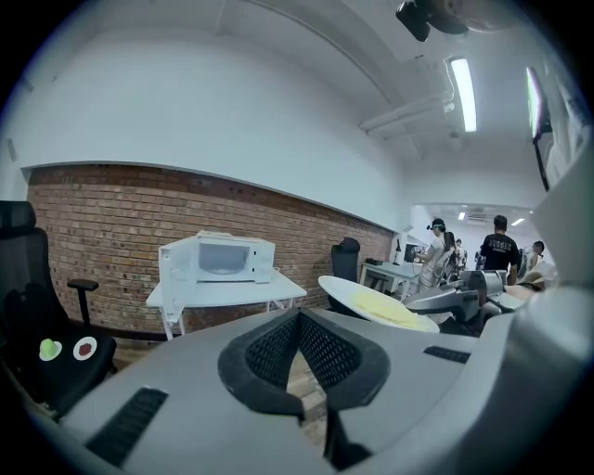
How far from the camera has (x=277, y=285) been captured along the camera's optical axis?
2.783ft

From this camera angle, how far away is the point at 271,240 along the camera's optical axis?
129.0 centimetres

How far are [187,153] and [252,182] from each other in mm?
517

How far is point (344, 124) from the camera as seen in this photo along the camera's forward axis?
1465 mm

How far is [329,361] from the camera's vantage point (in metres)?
0.069

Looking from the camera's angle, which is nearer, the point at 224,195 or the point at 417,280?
the point at 224,195

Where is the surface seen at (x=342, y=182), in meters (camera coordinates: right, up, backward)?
(0.531, 0.660, -1.521)

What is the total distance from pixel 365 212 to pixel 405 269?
1.276 meters

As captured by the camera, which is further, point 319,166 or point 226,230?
point 319,166

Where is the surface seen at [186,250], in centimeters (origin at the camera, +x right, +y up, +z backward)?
(-44.6, -4.4, -47.8)

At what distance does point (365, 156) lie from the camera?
5.670ft

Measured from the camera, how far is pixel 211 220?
996 millimetres

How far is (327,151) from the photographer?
1.358 m

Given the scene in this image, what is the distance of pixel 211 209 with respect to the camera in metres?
0.985

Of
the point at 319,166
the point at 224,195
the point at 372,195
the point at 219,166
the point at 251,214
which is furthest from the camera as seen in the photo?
the point at 372,195

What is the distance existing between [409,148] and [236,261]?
137.70 inches

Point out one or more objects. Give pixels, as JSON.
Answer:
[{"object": "plate", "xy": [375, 304]}]

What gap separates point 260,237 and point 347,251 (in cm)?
96.9
